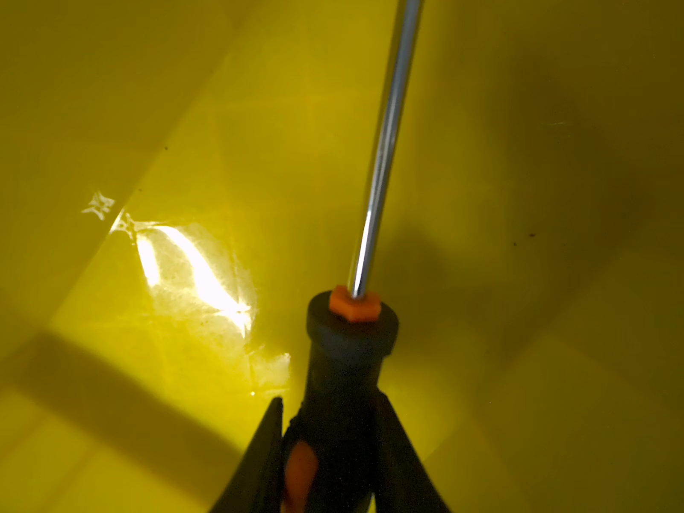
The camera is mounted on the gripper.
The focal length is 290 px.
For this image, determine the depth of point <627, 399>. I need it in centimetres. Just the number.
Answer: 9.1
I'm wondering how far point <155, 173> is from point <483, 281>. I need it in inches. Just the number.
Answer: 5.2
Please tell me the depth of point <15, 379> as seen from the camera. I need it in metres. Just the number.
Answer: 0.108
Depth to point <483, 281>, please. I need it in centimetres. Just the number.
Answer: 12.3
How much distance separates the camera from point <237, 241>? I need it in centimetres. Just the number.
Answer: 10.6
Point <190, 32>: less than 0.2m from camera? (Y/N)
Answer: Y
